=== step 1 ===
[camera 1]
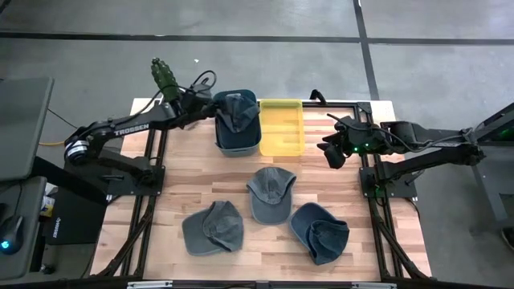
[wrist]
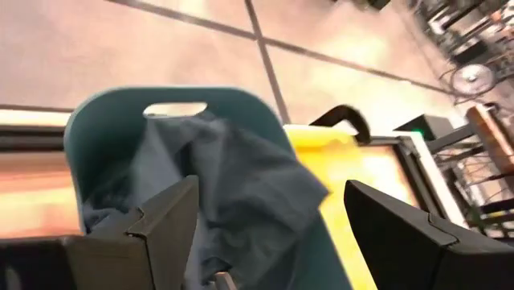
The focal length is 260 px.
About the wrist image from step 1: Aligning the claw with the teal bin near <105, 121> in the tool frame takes five inches left and zero inches up.
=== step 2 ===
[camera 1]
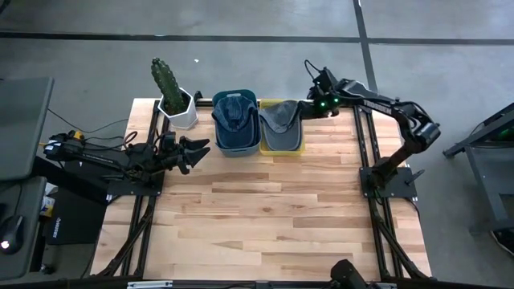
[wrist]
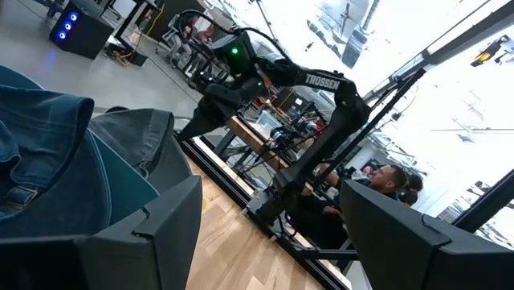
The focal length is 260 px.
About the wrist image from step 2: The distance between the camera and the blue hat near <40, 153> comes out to ten inches.
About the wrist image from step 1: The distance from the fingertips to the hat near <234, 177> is five inches.
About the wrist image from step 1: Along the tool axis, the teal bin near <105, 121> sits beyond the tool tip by four inches.
